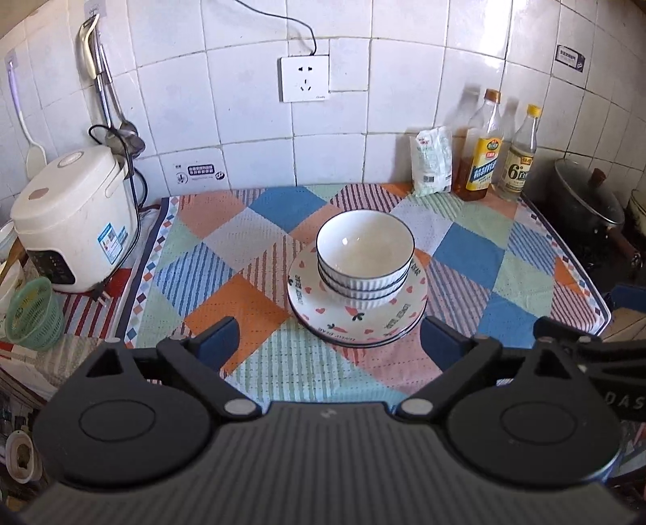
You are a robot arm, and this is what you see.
Distance, the spot at pixel x=196, y=207 to the patchwork-covered counter at pixel x=250, y=246? Answer: about 19.0 cm
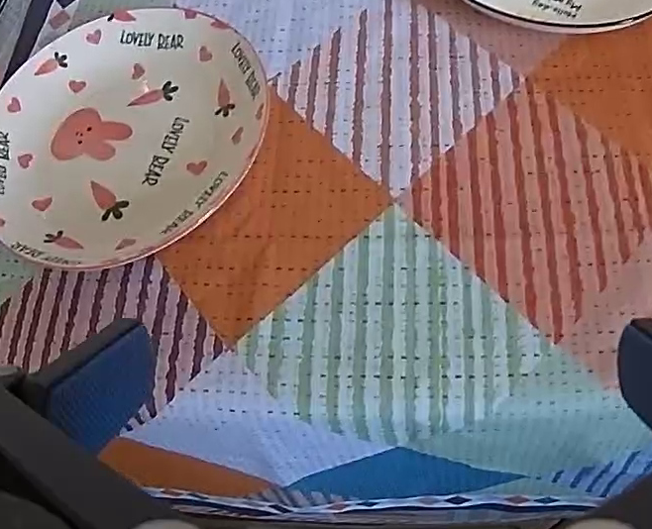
Distance, the patchwork cloth at pixel x=371, y=174 to the pink rabbit plate at pixel x=119, y=133? Answer: about 16.9 cm
